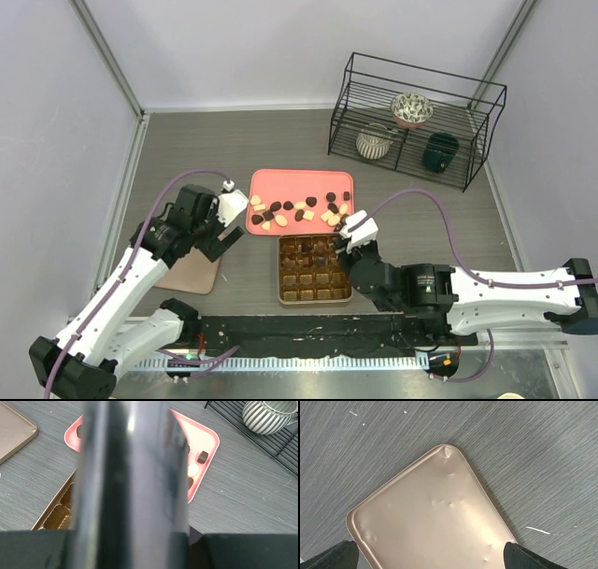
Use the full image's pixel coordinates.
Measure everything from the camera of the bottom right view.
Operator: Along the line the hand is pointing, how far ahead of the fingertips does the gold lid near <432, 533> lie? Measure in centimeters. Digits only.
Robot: 9.8
